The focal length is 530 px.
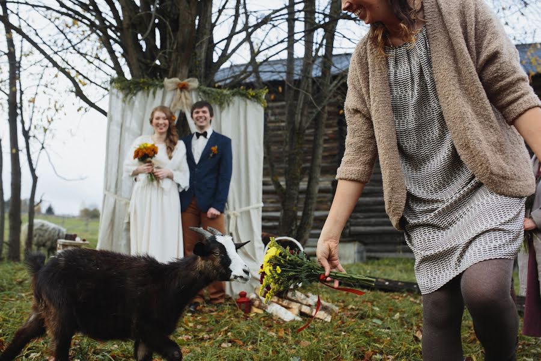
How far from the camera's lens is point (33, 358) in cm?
390

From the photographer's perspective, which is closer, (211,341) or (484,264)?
(484,264)

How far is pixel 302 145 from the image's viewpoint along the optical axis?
8.80 metres

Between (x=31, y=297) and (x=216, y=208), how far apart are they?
7.77 ft

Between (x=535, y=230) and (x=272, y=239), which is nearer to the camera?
(x=272, y=239)

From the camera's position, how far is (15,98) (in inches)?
378

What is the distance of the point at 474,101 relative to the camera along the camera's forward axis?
6.38 feet

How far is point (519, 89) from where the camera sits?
190cm

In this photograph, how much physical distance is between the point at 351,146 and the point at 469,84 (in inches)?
22.9

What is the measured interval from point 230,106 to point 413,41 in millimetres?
5384

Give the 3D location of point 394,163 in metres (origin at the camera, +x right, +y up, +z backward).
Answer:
(0.49, 0.07, -2.11)

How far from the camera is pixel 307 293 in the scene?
6.56 metres

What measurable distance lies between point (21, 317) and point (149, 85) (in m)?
3.30

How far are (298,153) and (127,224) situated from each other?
3198mm

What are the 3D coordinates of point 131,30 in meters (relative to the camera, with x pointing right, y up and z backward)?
(-1.87, 2.02, -7.14)

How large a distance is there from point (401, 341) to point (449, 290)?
2.73 metres

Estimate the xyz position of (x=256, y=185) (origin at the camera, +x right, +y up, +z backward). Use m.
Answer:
(-0.19, -0.07, -7.28)

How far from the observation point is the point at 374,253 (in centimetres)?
1416

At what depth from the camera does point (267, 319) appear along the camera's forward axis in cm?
568

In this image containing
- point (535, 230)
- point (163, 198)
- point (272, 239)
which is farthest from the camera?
point (163, 198)

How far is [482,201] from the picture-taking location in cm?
191

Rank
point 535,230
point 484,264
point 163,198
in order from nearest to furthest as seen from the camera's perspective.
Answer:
point 484,264 → point 535,230 → point 163,198
